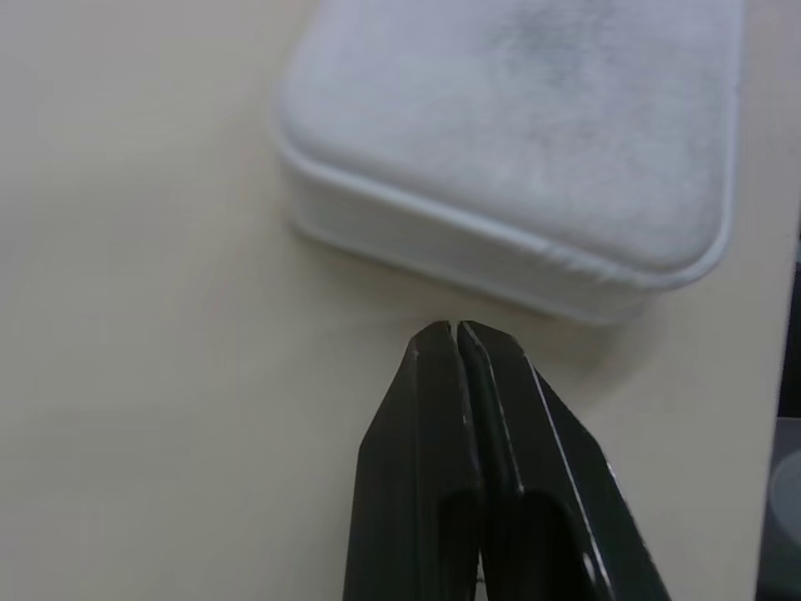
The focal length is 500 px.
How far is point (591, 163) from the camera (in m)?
0.083
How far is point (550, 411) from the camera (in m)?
0.065
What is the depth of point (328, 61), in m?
0.087
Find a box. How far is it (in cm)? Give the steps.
Location: (526, 138)
Edge pixels: (282, 160), (735, 160)
Apparent span = 735 - 282 = 453 px
Real span ~ 8.2 cm
Depth = focal length * real span / apparent span = 500 * 8.2 / 453 = 9.1 cm
